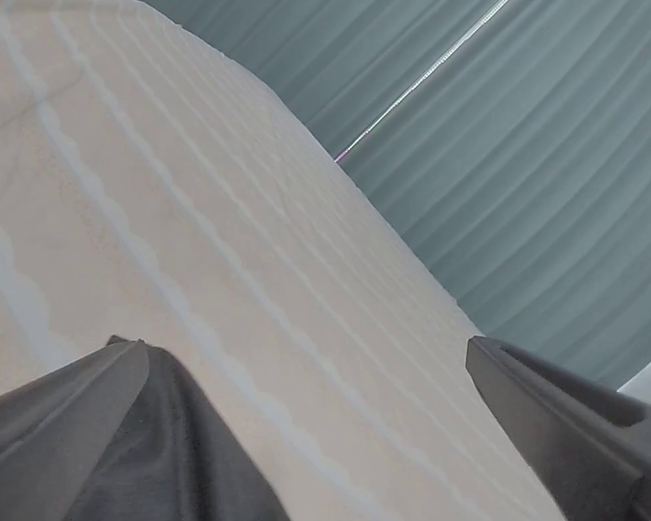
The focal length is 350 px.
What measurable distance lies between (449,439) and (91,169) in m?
0.402

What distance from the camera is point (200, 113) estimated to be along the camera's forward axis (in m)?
0.391

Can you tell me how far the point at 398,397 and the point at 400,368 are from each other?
5.5 cm

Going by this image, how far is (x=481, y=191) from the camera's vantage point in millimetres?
1299

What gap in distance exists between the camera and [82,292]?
13.7 cm

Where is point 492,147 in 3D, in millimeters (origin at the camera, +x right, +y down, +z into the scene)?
(662, -414, 1246)

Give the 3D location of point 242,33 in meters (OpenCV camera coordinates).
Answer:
(-0.370, -1.006, 1.318)

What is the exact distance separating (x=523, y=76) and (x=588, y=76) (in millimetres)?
291

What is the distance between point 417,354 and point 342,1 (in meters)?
1.403

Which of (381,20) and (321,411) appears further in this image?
(381,20)

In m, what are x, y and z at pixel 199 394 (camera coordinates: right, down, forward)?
(-0.057, 0.064, 0.156)

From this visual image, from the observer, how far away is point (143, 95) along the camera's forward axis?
11.51 inches

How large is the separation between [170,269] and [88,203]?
61mm

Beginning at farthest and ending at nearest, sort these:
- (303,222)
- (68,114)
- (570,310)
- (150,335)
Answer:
(570,310) > (303,222) > (68,114) > (150,335)

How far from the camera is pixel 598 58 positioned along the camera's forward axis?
3.448 feet

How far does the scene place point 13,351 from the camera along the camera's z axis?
98mm

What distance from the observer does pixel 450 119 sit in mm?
1251

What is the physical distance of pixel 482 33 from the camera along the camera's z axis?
1130 mm

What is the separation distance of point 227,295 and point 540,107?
4.719 ft

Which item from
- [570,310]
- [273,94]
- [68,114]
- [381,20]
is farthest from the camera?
[570,310]

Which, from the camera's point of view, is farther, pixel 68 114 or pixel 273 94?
pixel 273 94

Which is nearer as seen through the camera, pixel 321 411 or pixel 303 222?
pixel 321 411

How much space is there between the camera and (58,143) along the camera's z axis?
166 millimetres
